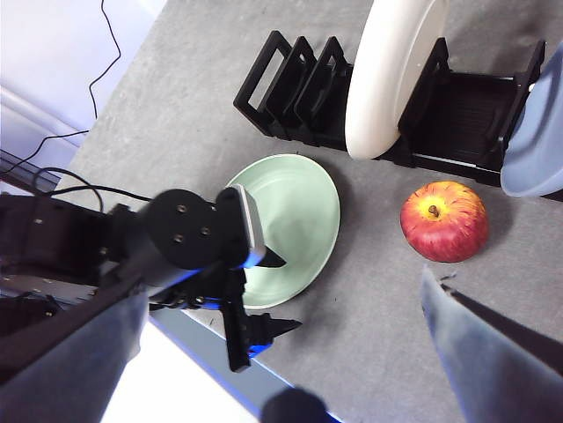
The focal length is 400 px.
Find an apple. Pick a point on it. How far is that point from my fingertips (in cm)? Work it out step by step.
Where the fingertips would meet: at (288, 286), depth ≈ 13.4 cm
Apple: at (444, 224), depth ≈ 33.7 cm
Ahead = object depth − fingertip depth = 33.7 − 13.4 = 20.3 cm
Right of the fingertips ≈ 13.2 cm
Down from the fingertips ≈ -1.4 cm
Distance = √(ahead² + right² + down²) = √(20.3² + 13.2² + (-1.4)²) = 24.3 cm
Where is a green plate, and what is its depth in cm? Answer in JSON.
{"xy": [294, 193], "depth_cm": 51.7}
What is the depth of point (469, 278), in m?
0.37
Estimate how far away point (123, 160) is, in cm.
75.7
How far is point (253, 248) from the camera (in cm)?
28.3
